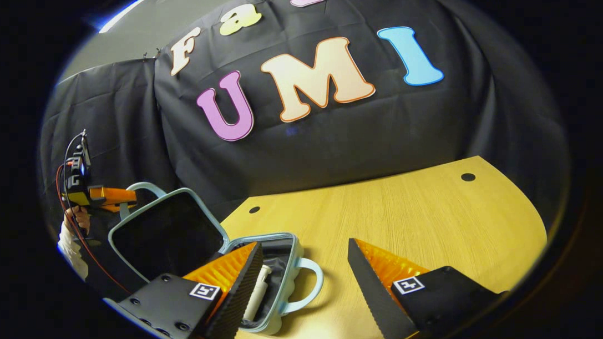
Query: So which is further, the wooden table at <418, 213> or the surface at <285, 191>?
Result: surface at <285, 191>
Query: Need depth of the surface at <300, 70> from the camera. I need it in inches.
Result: 23
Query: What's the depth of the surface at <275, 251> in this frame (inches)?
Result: 16
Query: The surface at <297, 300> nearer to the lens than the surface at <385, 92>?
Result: yes
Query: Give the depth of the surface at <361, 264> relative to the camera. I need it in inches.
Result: 4
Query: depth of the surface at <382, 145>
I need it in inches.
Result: 24
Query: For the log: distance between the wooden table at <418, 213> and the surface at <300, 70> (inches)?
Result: 27
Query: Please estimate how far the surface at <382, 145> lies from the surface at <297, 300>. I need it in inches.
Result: 24
